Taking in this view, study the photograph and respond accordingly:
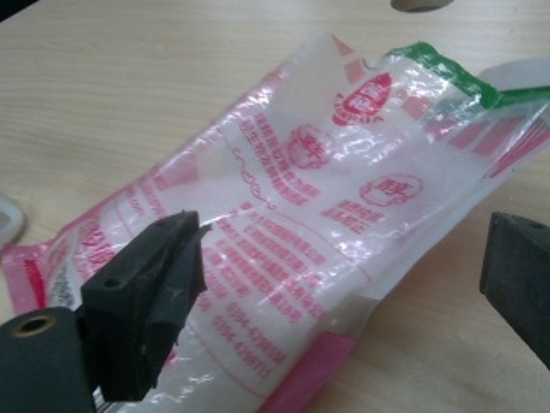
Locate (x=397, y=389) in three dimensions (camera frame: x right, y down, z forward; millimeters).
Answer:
(42, 62, 123)

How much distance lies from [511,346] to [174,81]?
0.280 meters

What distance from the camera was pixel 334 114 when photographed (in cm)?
15.0

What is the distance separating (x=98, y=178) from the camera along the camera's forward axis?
24.4 cm

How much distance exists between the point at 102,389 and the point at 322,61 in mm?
137

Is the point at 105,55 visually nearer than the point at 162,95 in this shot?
No

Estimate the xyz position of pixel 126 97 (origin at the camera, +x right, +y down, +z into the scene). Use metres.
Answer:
(-0.115, -0.086, 0.303)

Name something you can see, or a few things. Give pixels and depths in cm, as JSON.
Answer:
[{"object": "bag", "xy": [322, 226], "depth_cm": 12.0}]

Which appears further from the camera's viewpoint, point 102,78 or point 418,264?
point 102,78

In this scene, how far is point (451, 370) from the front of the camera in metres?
0.122

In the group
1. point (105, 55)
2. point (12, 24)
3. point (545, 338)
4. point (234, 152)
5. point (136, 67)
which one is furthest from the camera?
point (12, 24)

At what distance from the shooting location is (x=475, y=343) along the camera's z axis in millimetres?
125

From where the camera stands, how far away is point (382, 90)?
5.76 inches

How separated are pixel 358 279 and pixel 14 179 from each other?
0.262 metres

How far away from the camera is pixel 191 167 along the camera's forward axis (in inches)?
5.76

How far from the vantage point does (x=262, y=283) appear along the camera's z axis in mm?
110

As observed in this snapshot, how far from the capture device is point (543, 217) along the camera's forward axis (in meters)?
0.146

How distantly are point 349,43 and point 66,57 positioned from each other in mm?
288
